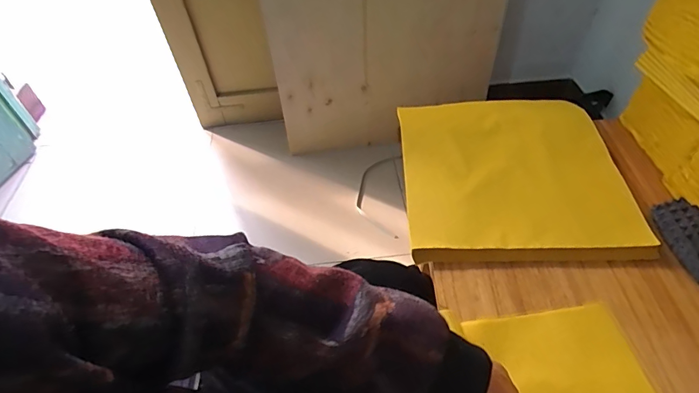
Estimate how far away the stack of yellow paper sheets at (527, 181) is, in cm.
60.1
